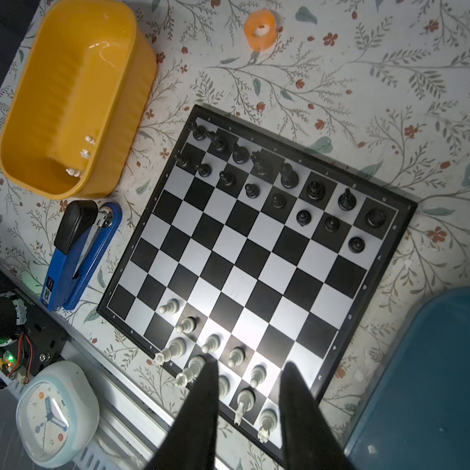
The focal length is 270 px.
**Question:** Seen from the wrist camera, is moving the yellow tray at pixel (80, 98) toward the board at pixel (270, 280) a move to the right or to the left?
**Answer:** right

**Question:** Moving the board at pixel (270, 280) toward the yellow tray at pixel (80, 98): up or down, as seen in the picture?
**Answer:** up

**Question:** Which way across the photo must the board at pixel (270, 280) be dragged so that it reaches the blue stapler? Answer right or left.
**Answer:** left

**Question:** In the wrist camera image, does the white chessman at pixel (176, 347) need to be moved right or left to be at the blue stapler?
**Answer:** left

**Question:** From the yellow tray at pixel (80, 98), is the blue stapler down or up in the frame?
**Answer:** down

